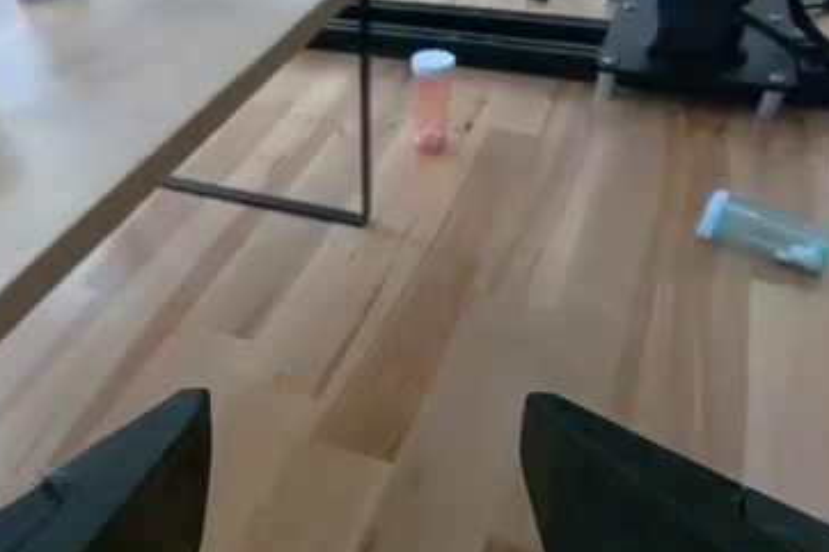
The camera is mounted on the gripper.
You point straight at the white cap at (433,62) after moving 6.4 centimetres to the right and 3.6 centimetres up.
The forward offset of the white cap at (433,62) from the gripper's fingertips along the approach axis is 39.8 centimetres.
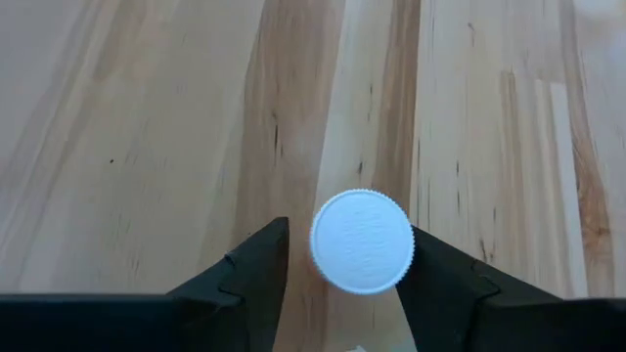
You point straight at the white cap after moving 0.1 centimetres to the right and 1.7 centimetres up.
